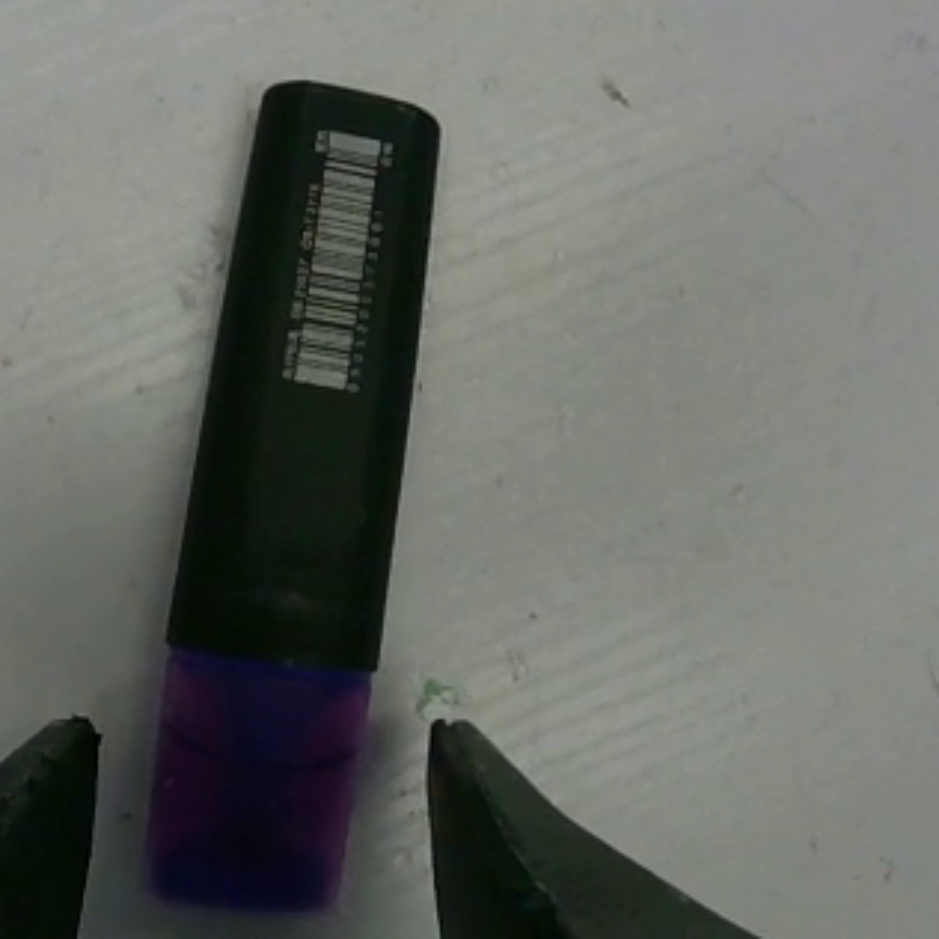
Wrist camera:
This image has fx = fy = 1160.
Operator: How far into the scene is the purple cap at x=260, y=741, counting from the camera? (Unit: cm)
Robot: 14.3
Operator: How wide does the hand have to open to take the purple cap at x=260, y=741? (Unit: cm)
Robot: 2.5
